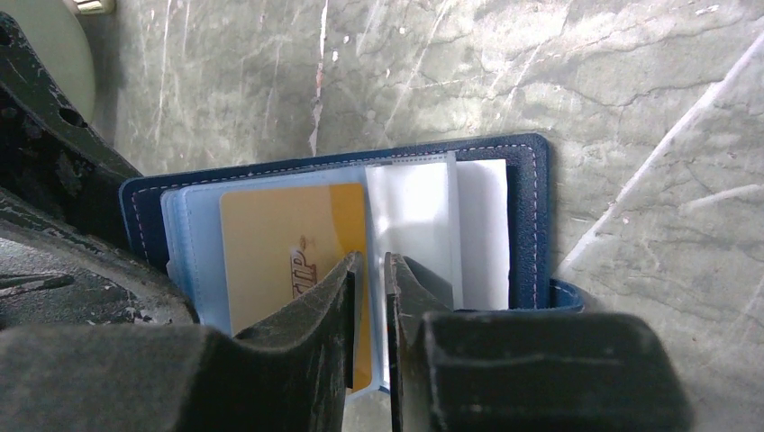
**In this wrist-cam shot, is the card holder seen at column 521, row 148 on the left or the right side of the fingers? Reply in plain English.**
The card holder seen at column 521, row 148 is positioned to the gripper's right.

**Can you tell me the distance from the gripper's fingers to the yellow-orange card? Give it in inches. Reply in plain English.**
The yellow-orange card is located 1.4 in from the end effector's fingertips.

